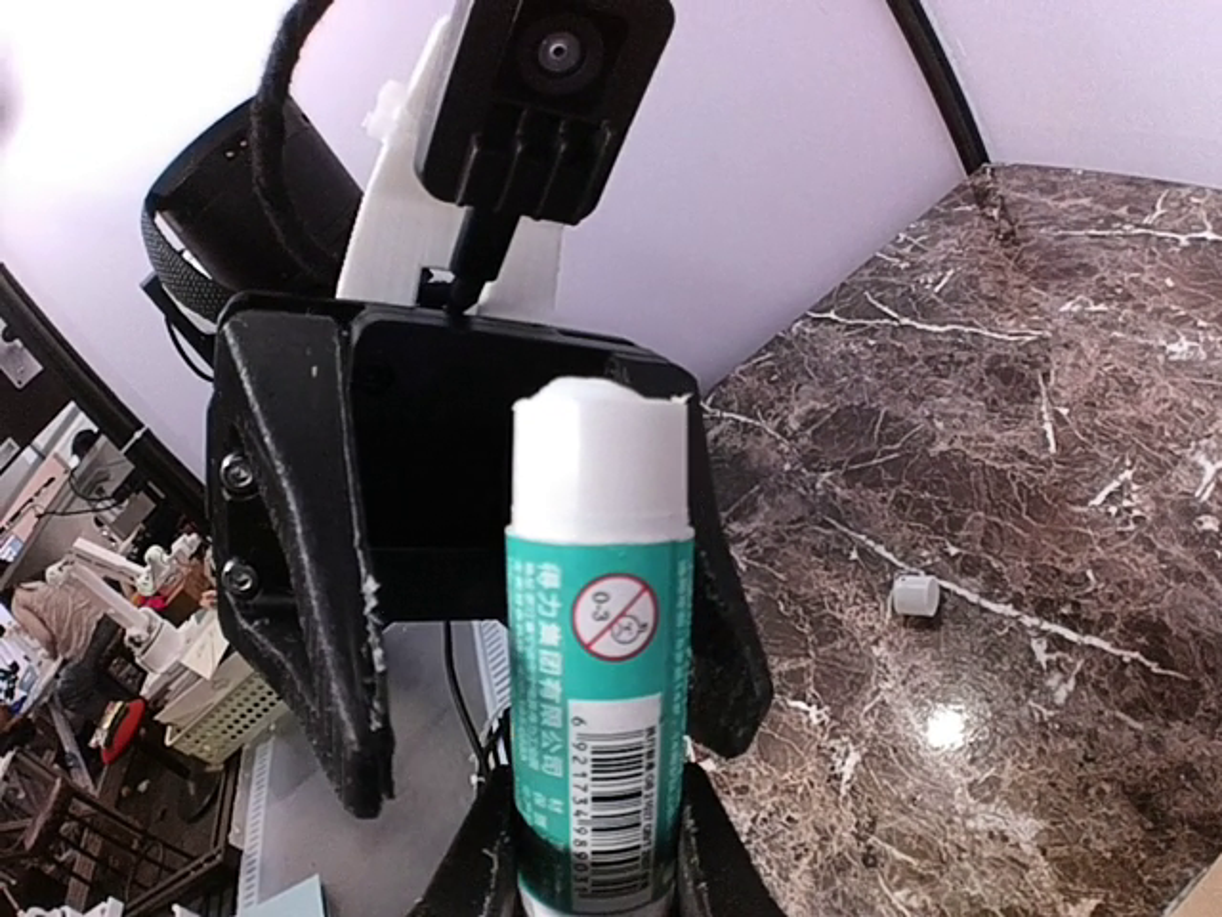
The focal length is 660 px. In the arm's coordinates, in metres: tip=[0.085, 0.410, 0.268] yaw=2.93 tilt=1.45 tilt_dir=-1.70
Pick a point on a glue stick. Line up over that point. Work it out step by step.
Glue stick: pixel (594, 631)
Spot straight below the gripper: (596, 792)
Gap right in the image ≈ 0.022 m
Gap up in the image ≈ -0.001 m
Image right, in the arm's axes = (cos(yaw), sin(yaw)) = (cos(2.93), sin(2.93)) = (-0.978, 0.210)
Image up, in the arm's axes = (-sin(yaw), cos(yaw)) = (-0.210, -0.978)
Move = gap right × image right + gap up × image up = 0.022 × (-0.978, 0.210) + (-0.001) × (-0.210, -0.978) = (-0.021, 0.006) m
New position = tip + move = (0.085, 0.410) + (-0.021, 0.006) = (0.064, 0.416) m
Length of the move = √((-0.021)² + 0.006²) = 0.022 m
Already lined up (within 0.02 m)? 0.022 ≥ 0.02, so no
